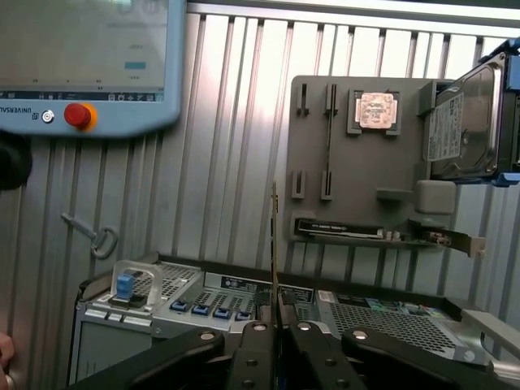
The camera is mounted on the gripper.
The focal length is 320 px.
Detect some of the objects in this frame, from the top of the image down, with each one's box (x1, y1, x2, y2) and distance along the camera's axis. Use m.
blue tablet controller: [0, 0, 186, 137], 0.419 m
hard disk drive: [427, 53, 518, 183], 0.285 m
metal key: [61, 213, 119, 259], 0.452 m

